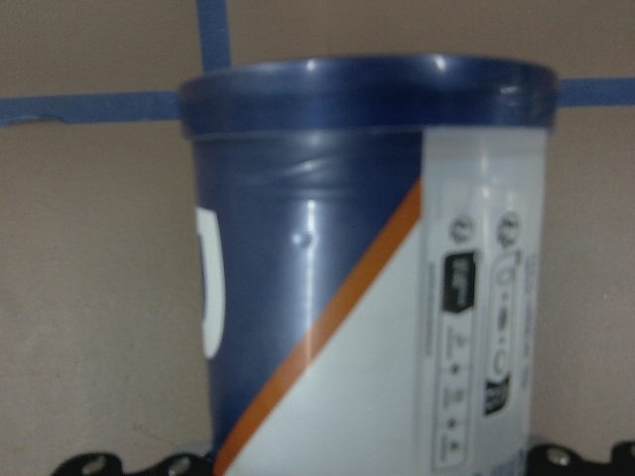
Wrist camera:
[request] How far does the camera sit from pixel (359, 72)? Round it. Tell me briefly.
[reply] 0.09 metres from the camera.
[request] Which is nearest the camera out of pixel (578, 36) and pixel (377, 108)? Tell me briefly.
[reply] Pixel (377, 108).
[request] Need to know if pixel (343, 126) is further from the camera than pixel (582, 400). Answer yes or no.
[reply] no
[request] Give the depth of pixel (474, 88) relative to the camera. Round it. Tell me briefly.
[reply] 0.09 metres, roughly.
[request] How far is pixel (1, 341) from me, looking through this camera? Round it. Tell me briefly.
[reply] It's roughly 0.19 metres from the lens.
[request] I want to know how far pixel (578, 36) is from pixel (377, 108). Round it. Tell me briefly.
[reply] Around 0.14 metres, point to point.
